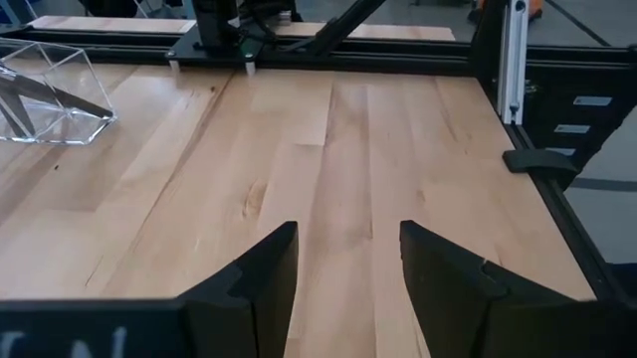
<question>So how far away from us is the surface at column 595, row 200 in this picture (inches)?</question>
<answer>I'd estimate 53.3 in.</answer>
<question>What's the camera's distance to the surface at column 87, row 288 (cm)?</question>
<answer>The surface at column 87, row 288 sits about 22.1 cm away.</answer>
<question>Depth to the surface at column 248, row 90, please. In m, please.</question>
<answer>I'd estimate 0.410 m.</answer>
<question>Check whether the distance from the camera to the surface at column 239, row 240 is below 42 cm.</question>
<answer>Yes.</answer>
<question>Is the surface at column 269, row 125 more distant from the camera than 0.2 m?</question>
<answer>Yes.</answer>
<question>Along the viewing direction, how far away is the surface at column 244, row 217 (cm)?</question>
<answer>It's roughly 26.6 cm from the lens.</answer>
